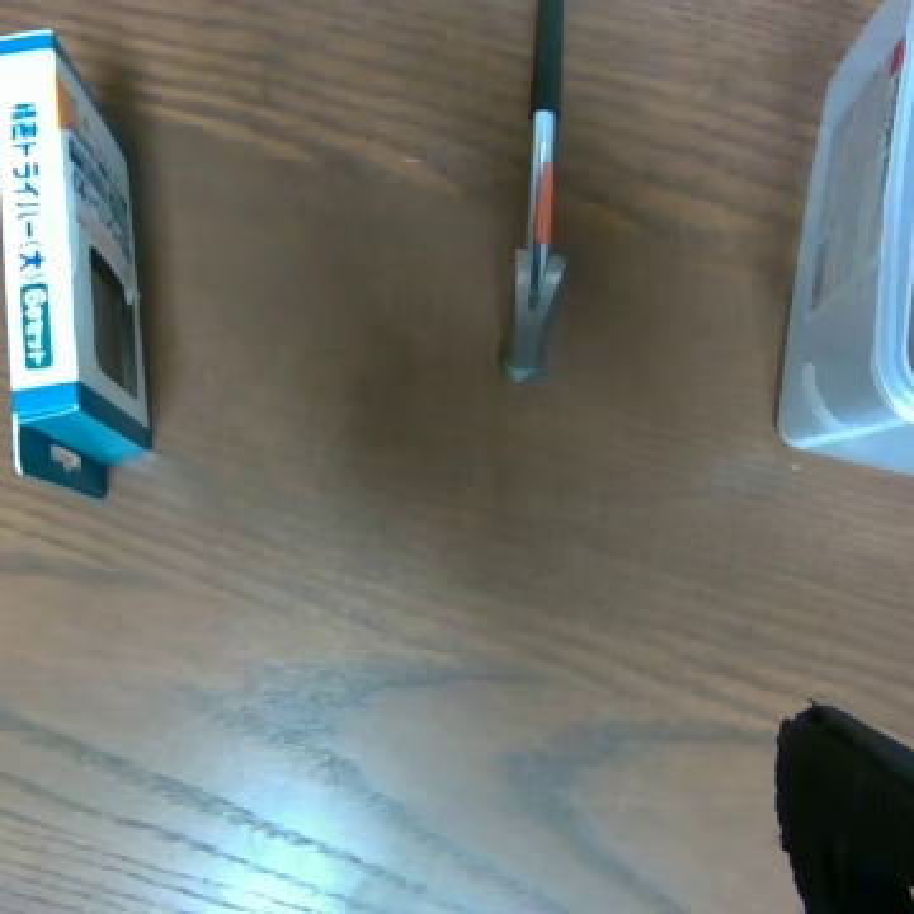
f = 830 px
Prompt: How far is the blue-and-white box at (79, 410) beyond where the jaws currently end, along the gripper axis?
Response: 160 mm.

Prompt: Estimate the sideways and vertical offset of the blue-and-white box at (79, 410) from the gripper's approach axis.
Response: Left by 88 mm; down by 25 mm.

